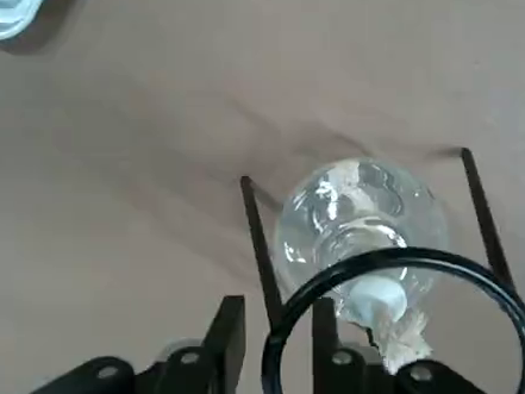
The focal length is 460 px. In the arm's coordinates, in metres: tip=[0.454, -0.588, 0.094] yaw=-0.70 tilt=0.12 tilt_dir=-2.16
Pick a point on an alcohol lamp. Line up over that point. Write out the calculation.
Alcohol lamp: at (362, 218)
Spot straight below the gripper: (279, 321)
Offset right in the picture ≈ 0.037 m
Offset up in the picture ≈ 0.010 m
Picture right, in the arm's axes = (cos(yaw), sin(yaw)) = (cos(-0.70), sin(-0.70)) = (0.765, -0.644)
Picture up, in the arm's axes = (-sin(yaw), cos(yaw)) = (0.644, 0.765)
Move = offset right × picture right + offset up × picture up = 0.037 × (0.765, -0.644) + 0.010 × (0.644, 0.765) = (0.035, -0.016) m
New position = tip + move = (0.454, -0.588) + (0.035, -0.016) = (0.489, -0.604) m
Distance to move = √(0.035² + (-0.016)²) = 0.038 m
Already lined up (within 0.02 m)? 0.038 ≥ 0.02, so no
